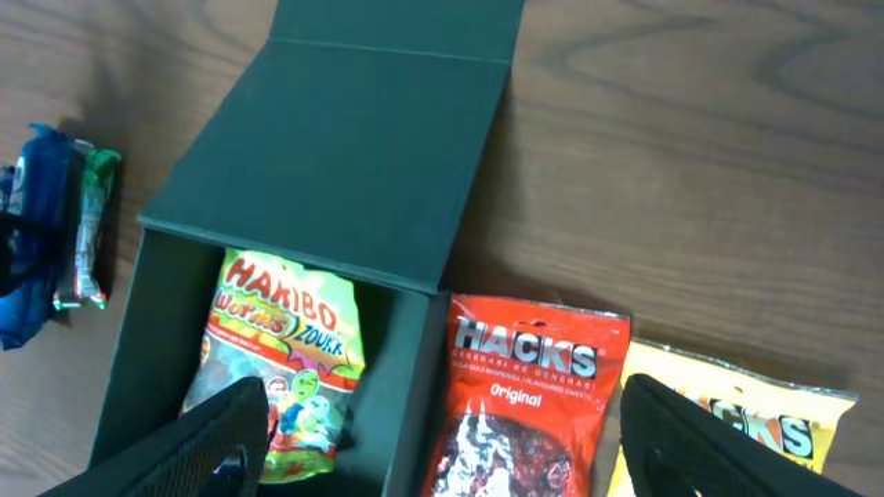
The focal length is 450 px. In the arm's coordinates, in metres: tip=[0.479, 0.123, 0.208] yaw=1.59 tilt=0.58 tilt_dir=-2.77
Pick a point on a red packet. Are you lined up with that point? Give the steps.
Red packet: at (535, 352)
Where the gripper would land: (507, 337)
Error right in the image ≈ 0.017 m
Error up in the image ≈ -0.009 m
Image right, in the arm's axes = (cos(yaw), sin(yaw)) = (cos(1.59), sin(1.59)) = (-0.019, 1.000)
Image up, in the arm's axes = (-sin(yaw), cos(yaw)) = (-1.000, -0.019)
Move = error right × image right + error up × image up = 0.017 × (-0.019, 1.000) + (-0.009) × (-1.000, -0.019) = (0.009, 0.017) m
Target = tip + move = (0.479, 0.123) + (0.009, 0.017) = (0.488, 0.140) m
Distance to move = √(0.009² + 0.017²) = 0.019 m
Lined up (within 0.02 m)? 0.019 < 0.02, so yes
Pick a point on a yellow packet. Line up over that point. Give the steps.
Yellow packet: at (788, 413)
Where the gripper would land: (507, 337)
Error right in the image ≈ 0.158 m
Error up in the image ≈ -0.040 m
Image right, in the arm's axes = (cos(yaw), sin(yaw)) = (cos(1.59), sin(1.59)) = (-0.019, 1.000)
Image up, in the arm's axes = (-sin(yaw), cos(yaw)) = (-1.000, -0.019)
Move = error right × image right + error up × image up = 0.158 × (-0.019, 1.000) + (-0.040) × (-1.000, -0.019) = (0.037, 0.159) m
Target = tip + move = (0.479, 0.123) + (0.037, 0.159) = (0.516, 0.282) m
Distance to move = √(0.037² + 0.159²) = 0.163 m
Lined up before the move (within 0.02 m)? 0.163 ≥ 0.02, so no
